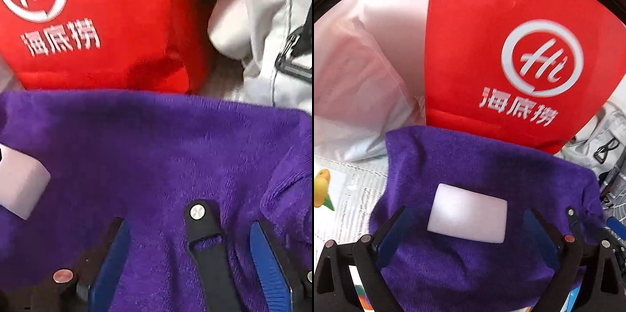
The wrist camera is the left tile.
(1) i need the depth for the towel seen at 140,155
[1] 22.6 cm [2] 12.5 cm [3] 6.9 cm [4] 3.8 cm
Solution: [1]
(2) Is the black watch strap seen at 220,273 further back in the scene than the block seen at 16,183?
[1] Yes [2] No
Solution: [2]
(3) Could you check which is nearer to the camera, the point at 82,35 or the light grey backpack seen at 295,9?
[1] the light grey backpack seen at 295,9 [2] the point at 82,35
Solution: [1]
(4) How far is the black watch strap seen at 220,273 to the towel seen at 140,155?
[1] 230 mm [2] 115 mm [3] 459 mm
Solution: [2]
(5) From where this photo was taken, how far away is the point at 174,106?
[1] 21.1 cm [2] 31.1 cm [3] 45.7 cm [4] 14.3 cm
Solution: [1]
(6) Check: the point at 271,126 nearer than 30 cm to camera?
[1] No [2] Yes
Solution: [2]
